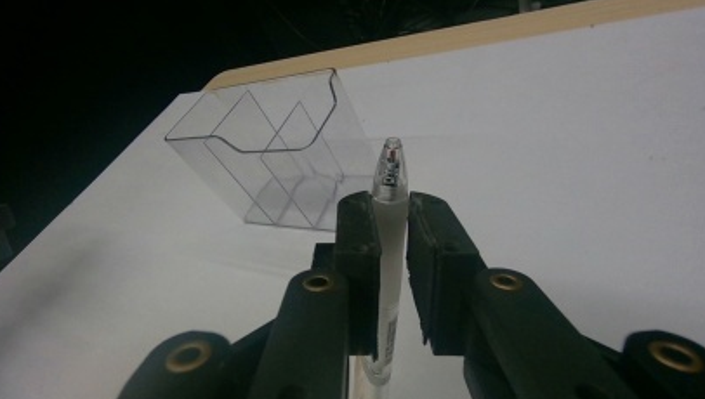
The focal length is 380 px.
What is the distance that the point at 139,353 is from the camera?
28.9cm

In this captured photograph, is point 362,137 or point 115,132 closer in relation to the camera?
point 362,137

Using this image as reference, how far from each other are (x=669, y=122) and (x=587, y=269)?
122mm

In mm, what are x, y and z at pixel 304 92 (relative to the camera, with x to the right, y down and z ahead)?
(-33, -75, 266)

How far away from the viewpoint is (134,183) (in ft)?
1.613

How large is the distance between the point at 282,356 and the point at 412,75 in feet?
1.251

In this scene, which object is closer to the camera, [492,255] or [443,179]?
[492,255]

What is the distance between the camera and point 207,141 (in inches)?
9.82

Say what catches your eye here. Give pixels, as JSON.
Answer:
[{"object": "white pen", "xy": [386, 255]}]

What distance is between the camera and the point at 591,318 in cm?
18.3

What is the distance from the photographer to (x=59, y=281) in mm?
404

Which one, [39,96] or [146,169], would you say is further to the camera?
[39,96]

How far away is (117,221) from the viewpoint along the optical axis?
17.43 inches

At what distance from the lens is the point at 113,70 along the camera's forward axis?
979 millimetres

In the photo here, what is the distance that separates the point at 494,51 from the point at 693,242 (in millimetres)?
246

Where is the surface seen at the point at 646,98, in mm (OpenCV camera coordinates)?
(202, -70, 256)

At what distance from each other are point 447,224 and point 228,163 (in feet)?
0.693

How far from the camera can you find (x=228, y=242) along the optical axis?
1.098 feet
